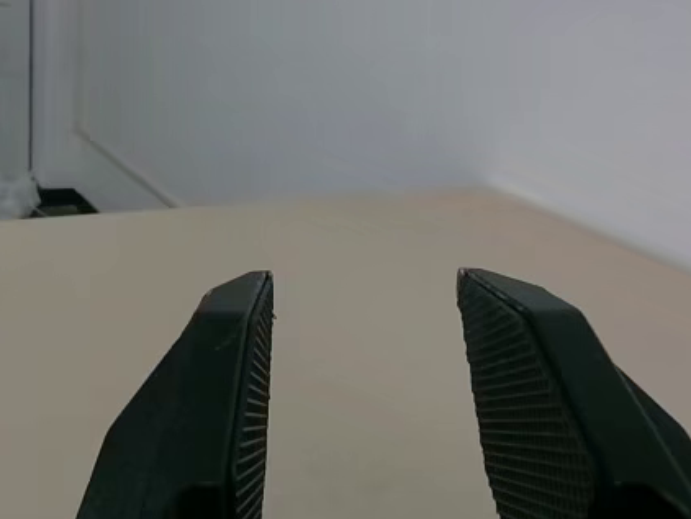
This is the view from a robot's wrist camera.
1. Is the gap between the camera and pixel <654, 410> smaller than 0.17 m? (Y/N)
Y.
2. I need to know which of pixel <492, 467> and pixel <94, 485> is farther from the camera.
Pixel <492, 467>.
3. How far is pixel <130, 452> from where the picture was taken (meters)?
~0.063 m.
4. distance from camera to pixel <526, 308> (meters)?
~0.080 m.
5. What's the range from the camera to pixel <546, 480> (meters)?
~0.073 m.
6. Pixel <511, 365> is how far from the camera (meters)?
~0.082 m.
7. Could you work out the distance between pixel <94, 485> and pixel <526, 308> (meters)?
~0.052 m.
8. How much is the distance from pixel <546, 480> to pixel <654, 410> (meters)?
~0.013 m.
